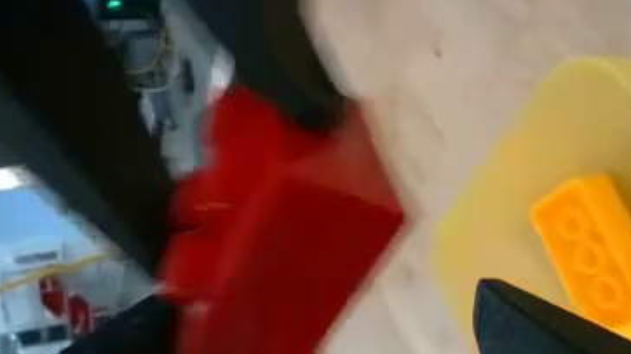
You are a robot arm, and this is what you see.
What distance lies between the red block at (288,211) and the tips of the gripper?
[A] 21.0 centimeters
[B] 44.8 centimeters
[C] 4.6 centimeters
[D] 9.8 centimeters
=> [C] 4.6 centimeters
